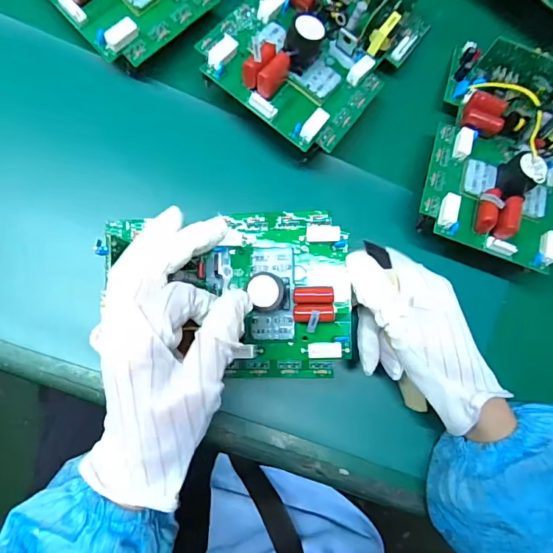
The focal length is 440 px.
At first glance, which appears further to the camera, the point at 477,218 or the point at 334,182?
the point at 334,182

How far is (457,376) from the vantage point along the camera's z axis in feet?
0.93

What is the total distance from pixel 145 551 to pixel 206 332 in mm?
129

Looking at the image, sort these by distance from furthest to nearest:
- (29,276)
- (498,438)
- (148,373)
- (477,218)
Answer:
(29,276)
(477,218)
(498,438)
(148,373)

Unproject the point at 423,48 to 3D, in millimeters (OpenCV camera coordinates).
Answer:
(126, -194, 404)

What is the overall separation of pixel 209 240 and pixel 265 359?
94 mm

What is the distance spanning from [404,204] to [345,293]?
10.6 cm

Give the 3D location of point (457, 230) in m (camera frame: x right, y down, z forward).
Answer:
(0.127, -0.031, 0.317)

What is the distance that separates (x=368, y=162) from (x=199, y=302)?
8.03 inches

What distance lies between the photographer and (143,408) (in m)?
0.22

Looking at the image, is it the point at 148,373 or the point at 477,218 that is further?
the point at 477,218

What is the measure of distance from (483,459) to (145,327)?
238mm

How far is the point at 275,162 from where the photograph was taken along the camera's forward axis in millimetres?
374

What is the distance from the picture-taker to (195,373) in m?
0.23

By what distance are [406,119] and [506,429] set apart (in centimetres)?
25.7

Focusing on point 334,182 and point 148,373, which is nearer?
point 148,373

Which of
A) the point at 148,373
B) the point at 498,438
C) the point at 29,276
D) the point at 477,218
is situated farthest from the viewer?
the point at 29,276

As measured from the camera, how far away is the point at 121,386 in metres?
0.22

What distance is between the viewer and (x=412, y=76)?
399 millimetres

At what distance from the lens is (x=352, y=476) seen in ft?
1.11

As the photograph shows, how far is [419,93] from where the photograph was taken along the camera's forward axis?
15.56 inches

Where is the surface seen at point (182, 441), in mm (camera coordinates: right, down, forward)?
(-50, 88, 229)

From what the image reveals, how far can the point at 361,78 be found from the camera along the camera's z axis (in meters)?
0.34
